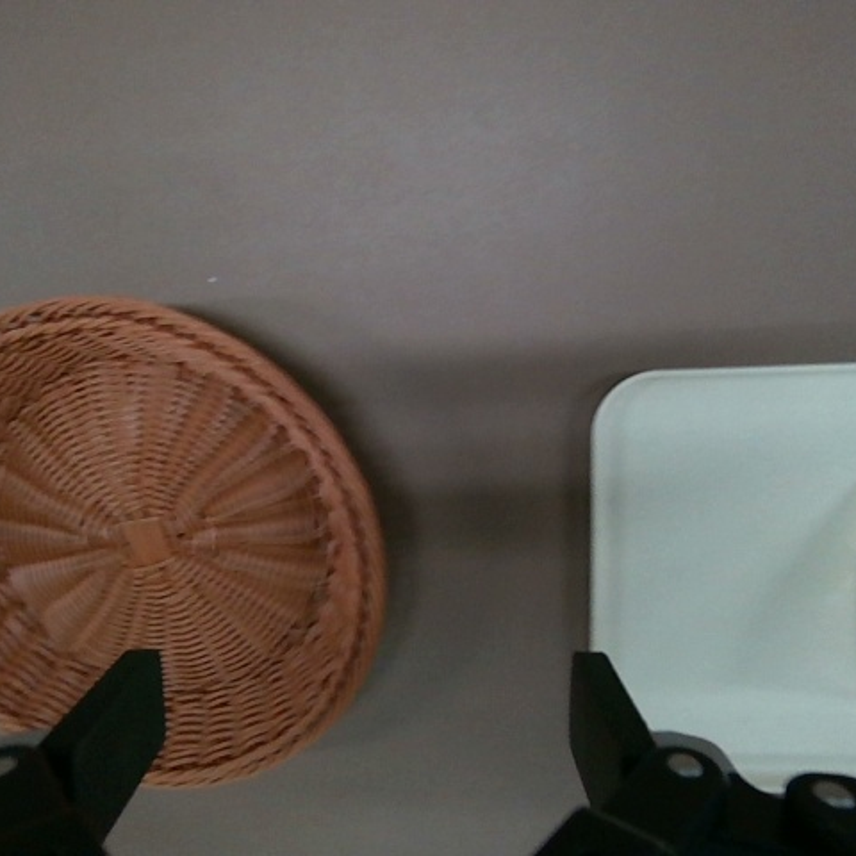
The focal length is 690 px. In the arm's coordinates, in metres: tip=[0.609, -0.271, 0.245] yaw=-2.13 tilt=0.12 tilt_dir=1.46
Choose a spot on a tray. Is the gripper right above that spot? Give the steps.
Tray: pixel (733, 471)
Going straight down, the gripper lands at: (444, 438)
Offset right in the picture ≈ 0.162 m
Offset up in the picture ≈ -0.016 m
Picture right, in the arm's axes = (cos(yaw), sin(yaw)) = (cos(-2.13), sin(-2.13)) = (-0.531, -0.848)
Picture up, in the arm's axes = (-sin(yaw), cos(yaw)) = (0.848, -0.531)
Move = offset right · picture right + offset up · picture up = 0.162 · (-0.531, -0.848) + (-0.016) · (0.848, -0.531) = (-0.100, -0.129) m
Target = tip + move = (0.609, -0.271) + (-0.100, -0.129) = (0.509, -0.400) m
Distance to move = √((-0.100)² + (-0.129)²) = 0.163 m
Lined up (within 0.02 m)? 0.163 ≥ 0.02, so no
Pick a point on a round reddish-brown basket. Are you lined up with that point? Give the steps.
Round reddish-brown basket: pixel (107, 480)
Going straight down, the gripper lands at: (444, 438)
Offset right in the picture ≈ -0.201 m
Offset up in the picture ≈ -0.026 m
Picture right, in the arm's axes = (cos(yaw), sin(yaw)) = (cos(-2.13), sin(-2.13)) = (-0.531, -0.848)
Picture up, in the arm's axes = (-sin(yaw), cos(yaw)) = (0.848, -0.531)
Move = offset right · picture right + offset up · picture up = -0.201 · (-0.531, -0.848) + (-0.026) · (0.848, -0.531) = (0.085, 0.184) m
Target = tip + move = (0.609, -0.271) + (0.085, 0.184) = (0.694, -0.087) m
Distance to move = √(0.085² + 0.184²) = 0.203 m
Lined up (within 0.02 m)? 0.203 ≥ 0.02, so no
